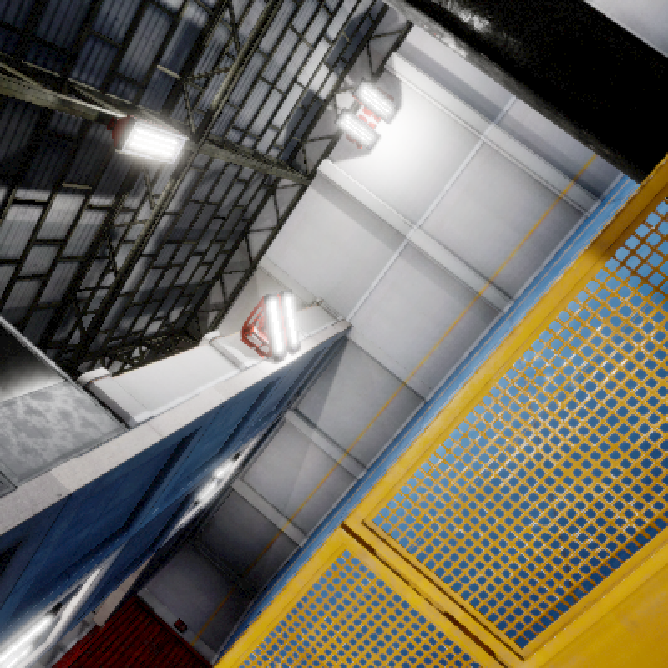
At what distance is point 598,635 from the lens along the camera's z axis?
7.28 feet

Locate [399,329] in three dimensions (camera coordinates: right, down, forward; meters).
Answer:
(2.32, -0.13, 18.85)

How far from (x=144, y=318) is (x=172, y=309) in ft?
4.71

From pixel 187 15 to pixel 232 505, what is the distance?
58.4ft

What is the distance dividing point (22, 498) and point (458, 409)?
5691 mm

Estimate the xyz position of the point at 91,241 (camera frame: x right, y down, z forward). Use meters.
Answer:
(-5.80, -2.20, 12.81)

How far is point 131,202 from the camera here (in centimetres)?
1312

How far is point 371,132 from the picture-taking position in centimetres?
1773

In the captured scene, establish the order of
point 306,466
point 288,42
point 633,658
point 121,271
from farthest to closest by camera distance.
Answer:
point 306,466 > point 288,42 > point 121,271 > point 633,658

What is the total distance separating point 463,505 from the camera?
2.30m

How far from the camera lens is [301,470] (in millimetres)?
21084

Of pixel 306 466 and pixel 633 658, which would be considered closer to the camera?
pixel 633 658

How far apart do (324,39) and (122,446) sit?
1321cm

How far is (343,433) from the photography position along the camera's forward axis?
20313 millimetres

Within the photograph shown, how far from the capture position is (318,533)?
19.5 meters

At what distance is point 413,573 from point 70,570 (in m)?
9.14

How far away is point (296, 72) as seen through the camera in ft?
51.0

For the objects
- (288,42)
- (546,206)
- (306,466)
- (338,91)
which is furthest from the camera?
(306,466)

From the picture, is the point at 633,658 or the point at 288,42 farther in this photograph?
the point at 288,42

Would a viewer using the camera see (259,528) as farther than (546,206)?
Yes

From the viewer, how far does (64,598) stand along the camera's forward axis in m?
10.8

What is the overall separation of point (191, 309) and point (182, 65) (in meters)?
10.8

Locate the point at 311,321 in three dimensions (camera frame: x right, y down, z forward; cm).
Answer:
(-72, -38, 1711)
